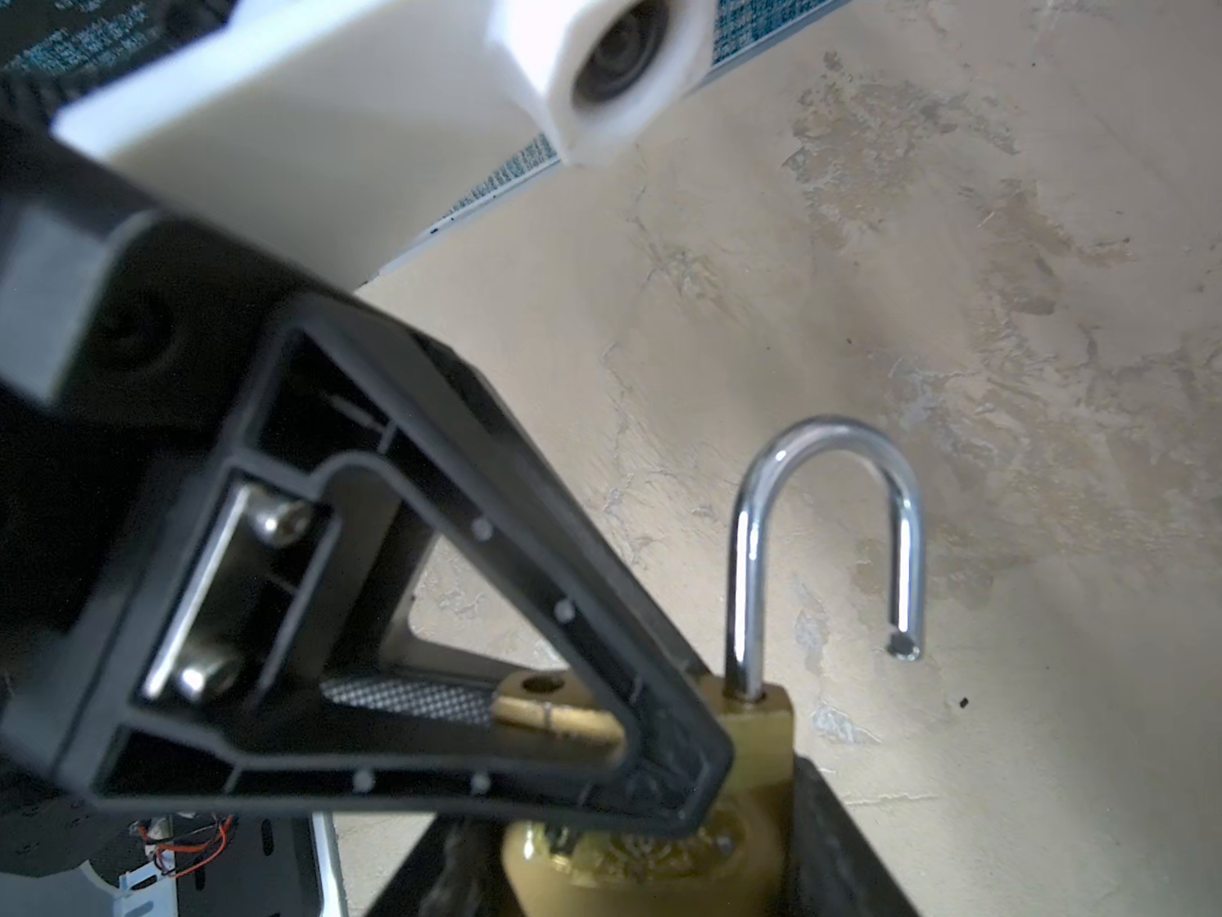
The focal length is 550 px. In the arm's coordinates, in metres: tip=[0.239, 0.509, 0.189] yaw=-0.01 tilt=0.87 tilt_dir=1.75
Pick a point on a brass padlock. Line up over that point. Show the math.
Brass padlock: at (653, 894)
Going straight down, the gripper lands at: (633, 801)
Offset right in the picture: about 0.006 m
Offset up in the picture: about -0.010 m
Picture right, in the arm's axes = (cos(yaw), sin(yaw)) = (cos(-0.01), sin(-0.01)) = (1.000, -0.010)
Picture up, in the arm's axes = (-sin(yaw), cos(yaw)) = (0.010, 1.000)
Move = offset right * picture right + offset up * picture up = 0.006 * (1.000, -0.010) + (-0.010) * (0.010, 1.000) = (0.006, -0.010) m
Goal = tip + move = (0.239, 0.509) + (0.006, -0.010) = (0.245, 0.499) m
Distance to move = sqrt(0.006^2 + (-0.010)^2) = 0.012 m
Lined up before the move (within 0.02 m)? 0.012 < 0.02, so yes
